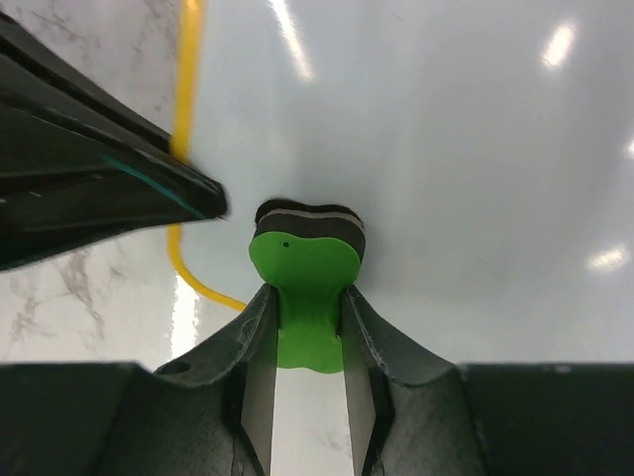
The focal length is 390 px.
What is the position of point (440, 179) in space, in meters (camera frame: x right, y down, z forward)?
(0.044, -0.020, 0.135)

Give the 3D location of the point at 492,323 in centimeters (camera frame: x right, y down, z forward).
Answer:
(7.5, 3.6, 16.3)

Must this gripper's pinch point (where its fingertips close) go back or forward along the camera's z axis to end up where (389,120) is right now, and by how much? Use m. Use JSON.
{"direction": "back", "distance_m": 0.023}

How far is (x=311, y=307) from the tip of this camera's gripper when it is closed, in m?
0.01

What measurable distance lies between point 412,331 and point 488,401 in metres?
0.14

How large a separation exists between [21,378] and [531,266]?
161 mm

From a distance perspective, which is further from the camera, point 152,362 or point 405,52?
point 152,362

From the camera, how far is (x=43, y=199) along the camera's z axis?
12.0 cm

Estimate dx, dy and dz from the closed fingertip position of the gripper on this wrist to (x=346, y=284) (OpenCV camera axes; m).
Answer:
(0.013, -0.005, -0.015)

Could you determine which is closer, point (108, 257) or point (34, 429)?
point (34, 429)

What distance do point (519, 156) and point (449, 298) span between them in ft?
0.21

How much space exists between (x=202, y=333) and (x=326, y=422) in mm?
82

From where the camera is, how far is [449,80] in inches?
4.59

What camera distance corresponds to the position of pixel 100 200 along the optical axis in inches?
5.01

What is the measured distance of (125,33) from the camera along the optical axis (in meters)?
0.20

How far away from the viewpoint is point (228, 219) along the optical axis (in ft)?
0.51

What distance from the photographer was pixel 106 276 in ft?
0.67

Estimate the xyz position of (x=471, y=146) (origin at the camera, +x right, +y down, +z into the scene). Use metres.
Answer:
(0.051, -0.031, 0.127)

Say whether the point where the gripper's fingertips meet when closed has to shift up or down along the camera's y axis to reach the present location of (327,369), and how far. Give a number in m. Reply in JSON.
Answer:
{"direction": "down", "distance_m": 0.033}

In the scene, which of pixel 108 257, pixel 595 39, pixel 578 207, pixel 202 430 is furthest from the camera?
pixel 108 257

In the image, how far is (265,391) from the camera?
0.320ft

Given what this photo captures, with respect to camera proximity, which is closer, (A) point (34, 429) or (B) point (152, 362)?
(A) point (34, 429)

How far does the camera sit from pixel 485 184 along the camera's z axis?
5.27 inches

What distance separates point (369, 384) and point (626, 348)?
5.75 inches

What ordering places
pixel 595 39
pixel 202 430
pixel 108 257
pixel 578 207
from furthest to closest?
pixel 108 257 → pixel 578 207 → pixel 595 39 → pixel 202 430

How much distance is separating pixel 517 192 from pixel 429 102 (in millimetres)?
46

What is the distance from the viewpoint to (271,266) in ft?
0.44
